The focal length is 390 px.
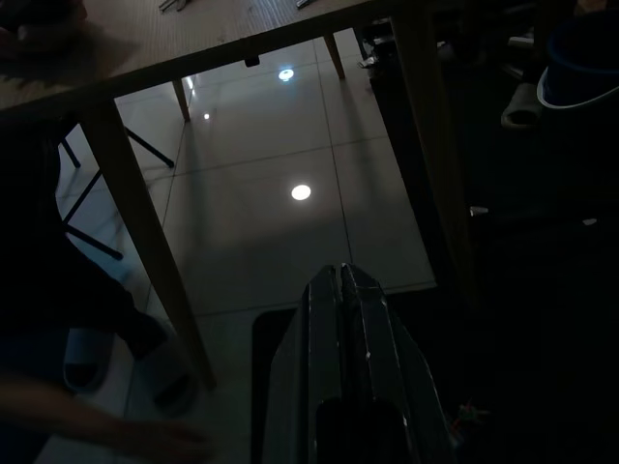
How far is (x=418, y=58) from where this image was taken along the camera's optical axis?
481 mm

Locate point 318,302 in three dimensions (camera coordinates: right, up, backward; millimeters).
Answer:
(1, -15, -86)

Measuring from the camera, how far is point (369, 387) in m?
0.07

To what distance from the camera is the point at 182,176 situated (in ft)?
4.26

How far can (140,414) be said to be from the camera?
86.1cm

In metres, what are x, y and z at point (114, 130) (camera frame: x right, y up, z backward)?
(-0.241, 0.128, -0.473)

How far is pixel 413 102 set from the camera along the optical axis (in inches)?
21.08

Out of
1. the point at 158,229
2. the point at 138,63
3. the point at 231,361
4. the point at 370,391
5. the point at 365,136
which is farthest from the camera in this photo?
the point at 365,136

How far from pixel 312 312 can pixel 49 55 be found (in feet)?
1.40

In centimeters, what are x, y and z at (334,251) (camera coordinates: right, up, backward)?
(5.7, -4.3, -101.8)

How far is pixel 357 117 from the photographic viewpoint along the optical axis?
134.4 centimetres

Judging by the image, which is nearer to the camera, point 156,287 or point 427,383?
point 427,383

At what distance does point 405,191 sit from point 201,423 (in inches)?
30.17

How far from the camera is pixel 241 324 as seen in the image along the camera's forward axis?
94.2cm

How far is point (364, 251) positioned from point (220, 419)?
19.94 inches

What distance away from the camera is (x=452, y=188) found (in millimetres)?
631

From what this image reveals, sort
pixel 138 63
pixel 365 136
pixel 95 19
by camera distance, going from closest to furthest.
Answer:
pixel 138 63
pixel 95 19
pixel 365 136

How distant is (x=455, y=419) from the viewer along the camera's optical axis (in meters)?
0.72

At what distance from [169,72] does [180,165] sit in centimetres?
106.5

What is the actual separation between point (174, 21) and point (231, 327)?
28.25 inches

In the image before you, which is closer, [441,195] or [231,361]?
[441,195]

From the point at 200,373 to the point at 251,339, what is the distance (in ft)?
0.45
